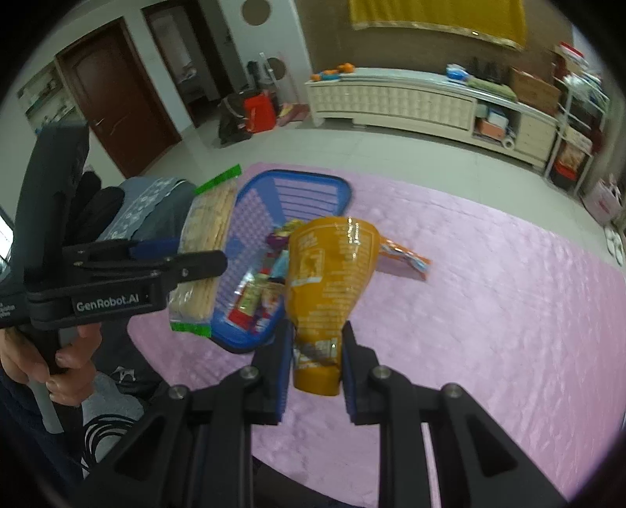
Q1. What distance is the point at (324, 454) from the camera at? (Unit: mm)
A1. Depth: 225 mm.

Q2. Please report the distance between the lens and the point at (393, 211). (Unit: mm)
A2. I'd estimate 405 mm.

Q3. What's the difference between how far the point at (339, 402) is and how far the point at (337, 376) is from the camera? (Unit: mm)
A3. Roughly 164 mm.

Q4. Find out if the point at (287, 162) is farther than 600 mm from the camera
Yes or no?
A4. Yes

